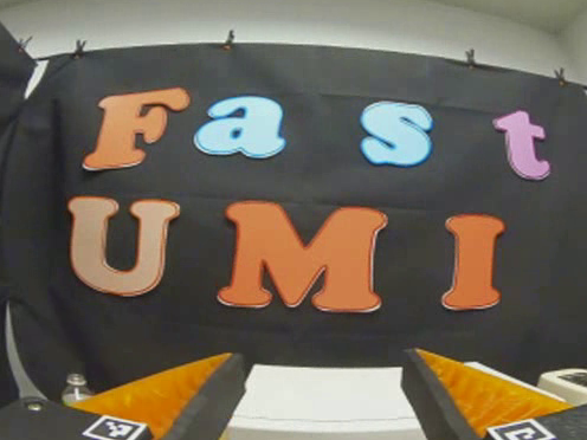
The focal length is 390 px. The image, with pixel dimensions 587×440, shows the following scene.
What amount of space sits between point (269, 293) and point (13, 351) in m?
0.759

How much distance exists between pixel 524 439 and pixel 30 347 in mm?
1130

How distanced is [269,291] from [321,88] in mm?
615

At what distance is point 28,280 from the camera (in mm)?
843

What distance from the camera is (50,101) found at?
95.1 cm

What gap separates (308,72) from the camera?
3.171ft

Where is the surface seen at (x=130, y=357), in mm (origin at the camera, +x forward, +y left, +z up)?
(821, 406, -388)

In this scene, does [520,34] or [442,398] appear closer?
[442,398]

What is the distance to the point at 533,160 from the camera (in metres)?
0.823

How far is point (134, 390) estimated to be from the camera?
0.340 ft

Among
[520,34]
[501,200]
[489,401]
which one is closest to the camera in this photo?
[489,401]

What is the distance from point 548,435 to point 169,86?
1.089 metres

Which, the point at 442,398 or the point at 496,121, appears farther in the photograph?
the point at 496,121

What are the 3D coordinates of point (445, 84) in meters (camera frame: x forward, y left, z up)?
(0.977, -0.442, 0.450)

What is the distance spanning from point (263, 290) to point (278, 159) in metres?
0.365

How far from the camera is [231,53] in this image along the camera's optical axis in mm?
968

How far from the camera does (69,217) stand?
900 mm

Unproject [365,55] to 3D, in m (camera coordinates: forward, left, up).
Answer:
(0.994, -0.205, 0.548)

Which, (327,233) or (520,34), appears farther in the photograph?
(520,34)

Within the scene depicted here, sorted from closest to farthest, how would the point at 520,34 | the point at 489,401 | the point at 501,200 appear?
1. the point at 489,401
2. the point at 501,200
3. the point at 520,34

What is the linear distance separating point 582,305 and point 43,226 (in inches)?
55.04

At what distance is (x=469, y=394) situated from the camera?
10.0cm

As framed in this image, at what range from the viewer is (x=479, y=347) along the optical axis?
0.727 meters
